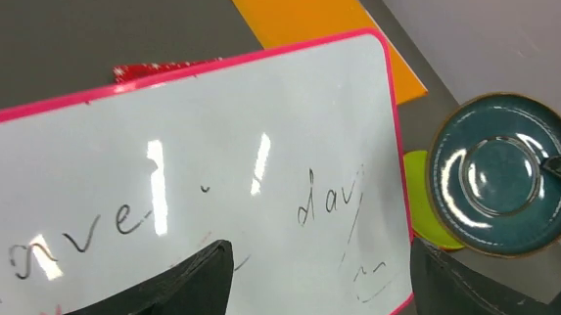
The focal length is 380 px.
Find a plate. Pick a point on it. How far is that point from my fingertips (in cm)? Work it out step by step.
Where the fingertips would meet: pixel (319, 248), depth ≈ 14.9 cm
Plate: pixel (502, 205), depth ≈ 32.0 cm
Ahead = object depth − fingertip depth = 32.0 − 14.9 = 17.1 cm
Right of the fingertips ≈ 15.5 cm
Down from the fingertips ≈ -1.4 cm
Distance = √(ahead² + right² + down²) = √(17.1² + 15.5² + (-1.4)²) = 23.1 cm
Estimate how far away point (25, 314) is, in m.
0.208
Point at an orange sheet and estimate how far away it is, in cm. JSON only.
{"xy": [291, 3], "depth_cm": 62.1}
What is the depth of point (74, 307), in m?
0.223
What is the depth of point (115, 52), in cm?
46.1
